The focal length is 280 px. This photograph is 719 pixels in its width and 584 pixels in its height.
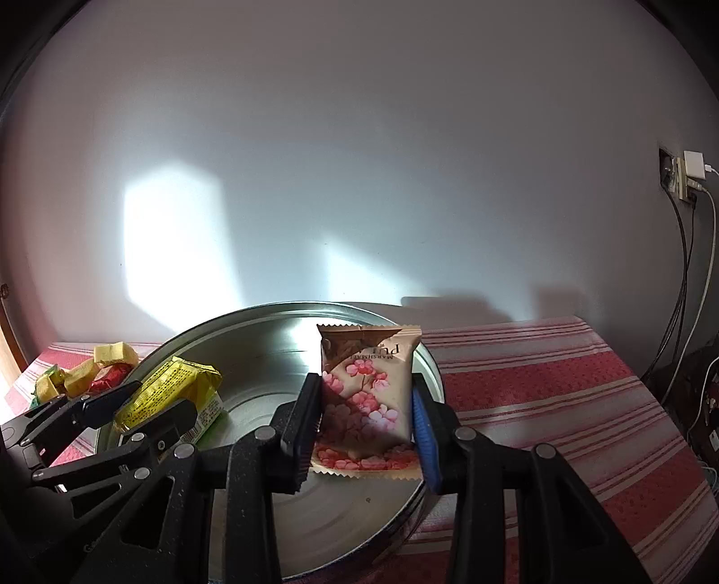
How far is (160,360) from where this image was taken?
0.707 ft

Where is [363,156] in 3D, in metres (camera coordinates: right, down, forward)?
(0.001, -0.156, 0.256)

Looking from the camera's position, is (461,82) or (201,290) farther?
(201,290)

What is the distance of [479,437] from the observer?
0.240ft

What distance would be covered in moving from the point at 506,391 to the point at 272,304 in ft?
0.827

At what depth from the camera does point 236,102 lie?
0.726ft

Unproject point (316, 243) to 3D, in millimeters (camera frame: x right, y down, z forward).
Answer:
(-51, -71, 300)

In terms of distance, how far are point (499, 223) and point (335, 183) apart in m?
0.190

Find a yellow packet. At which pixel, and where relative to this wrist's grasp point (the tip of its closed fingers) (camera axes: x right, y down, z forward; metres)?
(169,391), offset (-0.119, 0.015, 0.005)

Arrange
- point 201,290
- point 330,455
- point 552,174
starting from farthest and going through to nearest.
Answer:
point 201,290
point 552,174
point 330,455

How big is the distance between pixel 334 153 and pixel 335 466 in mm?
274

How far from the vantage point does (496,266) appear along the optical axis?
0.308m

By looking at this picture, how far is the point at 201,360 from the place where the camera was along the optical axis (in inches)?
10.18

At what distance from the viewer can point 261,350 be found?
294mm

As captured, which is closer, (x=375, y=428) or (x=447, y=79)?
(x=375, y=428)

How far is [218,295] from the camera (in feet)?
1.077

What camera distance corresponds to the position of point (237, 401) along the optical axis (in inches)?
9.59

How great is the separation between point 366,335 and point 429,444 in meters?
0.054

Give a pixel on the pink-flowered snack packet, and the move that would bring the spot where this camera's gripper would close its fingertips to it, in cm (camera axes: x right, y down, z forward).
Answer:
(366,395), offset (0.1, -0.2, -2.3)
